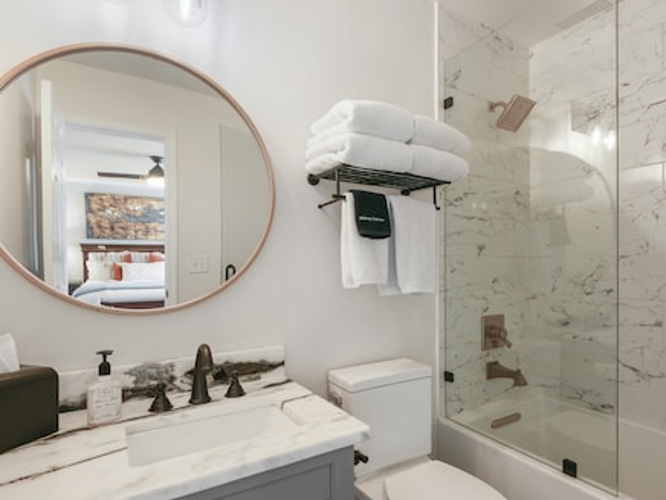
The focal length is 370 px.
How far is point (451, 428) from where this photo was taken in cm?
170

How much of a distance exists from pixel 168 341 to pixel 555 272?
5.17 feet

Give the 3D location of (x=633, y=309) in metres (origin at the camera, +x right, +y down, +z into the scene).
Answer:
(1.47, 0.29, 1.68)

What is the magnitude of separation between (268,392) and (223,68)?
112 centimetres

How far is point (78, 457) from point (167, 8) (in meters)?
1.31

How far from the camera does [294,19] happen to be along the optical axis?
150 cm

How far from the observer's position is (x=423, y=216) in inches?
60.8

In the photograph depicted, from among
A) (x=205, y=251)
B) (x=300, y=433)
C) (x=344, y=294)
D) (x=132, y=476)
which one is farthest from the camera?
(x=344, y=294)

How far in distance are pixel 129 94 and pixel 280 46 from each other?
57 centimetres

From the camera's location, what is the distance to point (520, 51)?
1740 mm

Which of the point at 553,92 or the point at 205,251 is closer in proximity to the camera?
the point at 205,251

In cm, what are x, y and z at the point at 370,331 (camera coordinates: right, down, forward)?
(17, 36, 161)

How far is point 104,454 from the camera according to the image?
2.84 ft

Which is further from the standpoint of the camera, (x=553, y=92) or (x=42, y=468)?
(x=553, y=92)

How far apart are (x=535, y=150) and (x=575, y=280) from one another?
24.9 inches

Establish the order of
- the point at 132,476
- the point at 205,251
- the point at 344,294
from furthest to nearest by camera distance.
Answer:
the point at 344,294 > the point at 205,251 > the point at 132,476

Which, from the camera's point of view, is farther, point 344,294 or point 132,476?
point 344,294

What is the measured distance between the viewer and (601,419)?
1265 mm

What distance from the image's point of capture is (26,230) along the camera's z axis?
1099 millimetres

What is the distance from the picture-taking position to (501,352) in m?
1.78

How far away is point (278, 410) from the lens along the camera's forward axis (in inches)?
45.0

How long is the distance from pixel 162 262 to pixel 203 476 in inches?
27.6

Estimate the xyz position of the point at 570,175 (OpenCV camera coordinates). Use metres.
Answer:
(1.05, -0.33, 1.56)
